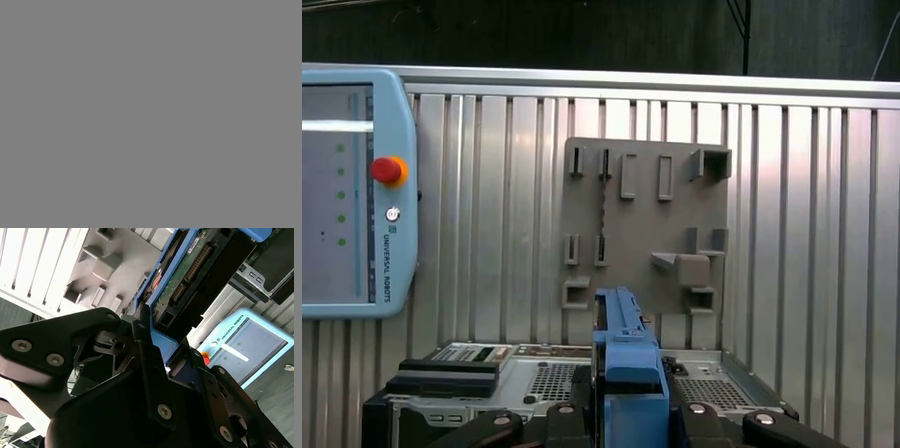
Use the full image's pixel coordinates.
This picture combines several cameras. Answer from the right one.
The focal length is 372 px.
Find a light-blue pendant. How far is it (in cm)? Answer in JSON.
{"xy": [349, 186], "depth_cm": 43.1}
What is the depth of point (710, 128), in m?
0.48
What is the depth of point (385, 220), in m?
0.43
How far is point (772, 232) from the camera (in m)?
0.48
